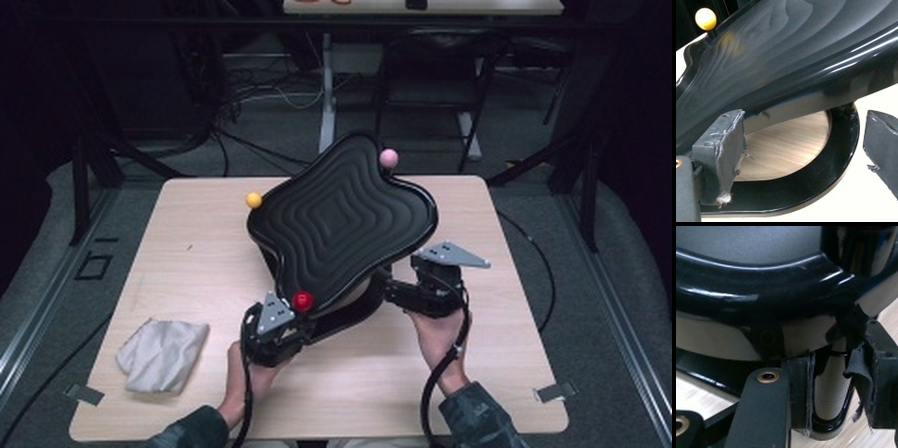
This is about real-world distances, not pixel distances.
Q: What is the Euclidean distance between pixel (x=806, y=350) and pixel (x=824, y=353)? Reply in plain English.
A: Straight line: 1 cm.
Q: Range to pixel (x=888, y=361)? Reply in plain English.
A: Looks like 7 cm.
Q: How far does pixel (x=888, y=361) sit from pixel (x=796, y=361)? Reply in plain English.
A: It's about 3 cm.
